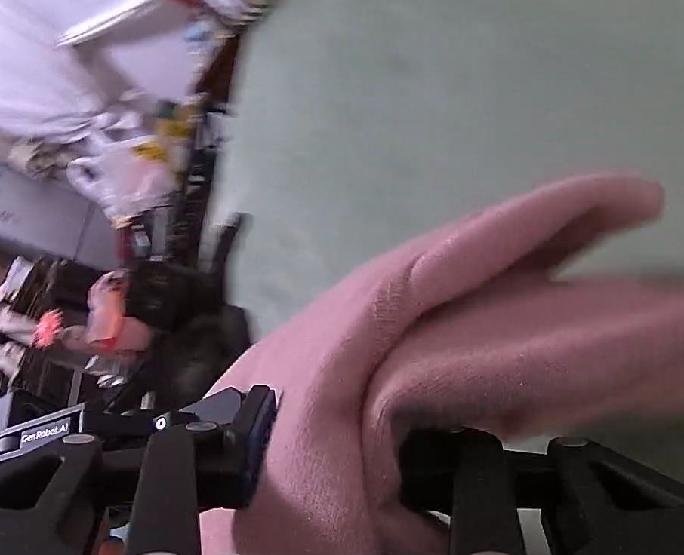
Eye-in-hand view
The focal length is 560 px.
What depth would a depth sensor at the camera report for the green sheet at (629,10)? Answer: Close to 0.35 metres.
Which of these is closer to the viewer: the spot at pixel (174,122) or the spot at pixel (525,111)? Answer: Should be the spot at pixel (525,111).
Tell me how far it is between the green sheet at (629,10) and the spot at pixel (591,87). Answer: approx 0.07 metres
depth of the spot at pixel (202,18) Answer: Roughly 1.86 metres.
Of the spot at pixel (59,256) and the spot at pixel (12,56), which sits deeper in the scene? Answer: I think the spot at pixel (59,256).
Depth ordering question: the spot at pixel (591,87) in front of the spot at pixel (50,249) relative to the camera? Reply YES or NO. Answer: YES
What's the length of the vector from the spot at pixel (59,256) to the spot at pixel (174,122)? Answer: Around 1.41 metres, point to point.
